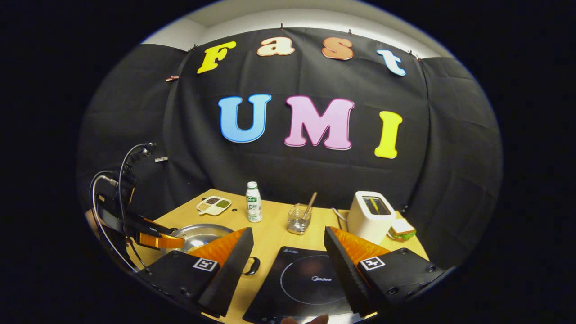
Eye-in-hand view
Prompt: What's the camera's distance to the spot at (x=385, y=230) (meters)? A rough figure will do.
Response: 0.37 meters.

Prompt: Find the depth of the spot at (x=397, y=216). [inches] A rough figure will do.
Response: 22 inches.

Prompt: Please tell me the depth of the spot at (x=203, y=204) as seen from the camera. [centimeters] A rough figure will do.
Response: 66 centimeters.

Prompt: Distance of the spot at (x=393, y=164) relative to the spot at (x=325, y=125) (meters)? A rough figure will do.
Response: 0.52 meters.

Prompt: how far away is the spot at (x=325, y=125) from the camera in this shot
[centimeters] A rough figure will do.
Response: 76 centimeters.

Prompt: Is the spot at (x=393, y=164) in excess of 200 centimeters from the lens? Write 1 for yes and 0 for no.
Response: 0

